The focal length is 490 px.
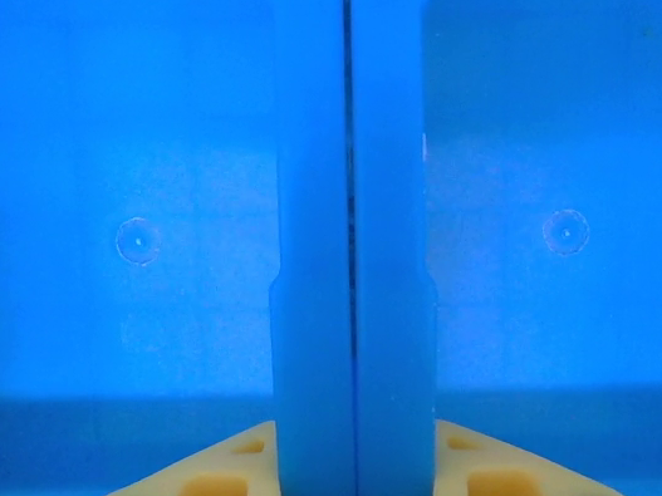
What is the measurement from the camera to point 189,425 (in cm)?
16.9

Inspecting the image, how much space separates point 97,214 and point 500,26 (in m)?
0.145

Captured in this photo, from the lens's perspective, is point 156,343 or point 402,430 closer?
point 402,430

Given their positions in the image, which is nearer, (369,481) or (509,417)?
(369,481)

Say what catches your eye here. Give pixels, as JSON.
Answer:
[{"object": "divider wall", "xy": [352, 275]}]

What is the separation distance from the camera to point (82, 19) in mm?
160

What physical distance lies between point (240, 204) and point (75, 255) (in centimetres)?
5.8

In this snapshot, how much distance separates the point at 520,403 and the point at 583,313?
3.8 centimetres

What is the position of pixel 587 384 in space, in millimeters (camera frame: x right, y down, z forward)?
(88, 47, 163)

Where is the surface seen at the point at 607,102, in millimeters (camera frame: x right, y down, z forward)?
(90, -48, 157)

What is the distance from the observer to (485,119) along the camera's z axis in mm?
158

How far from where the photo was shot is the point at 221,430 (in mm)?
168

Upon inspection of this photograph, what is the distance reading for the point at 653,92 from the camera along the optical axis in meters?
0.156

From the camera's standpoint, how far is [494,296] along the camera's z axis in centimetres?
16.2

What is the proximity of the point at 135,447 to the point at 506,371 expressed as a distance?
5.17 inches

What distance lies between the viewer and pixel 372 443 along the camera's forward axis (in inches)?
2.45

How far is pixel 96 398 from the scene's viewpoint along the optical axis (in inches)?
6.68
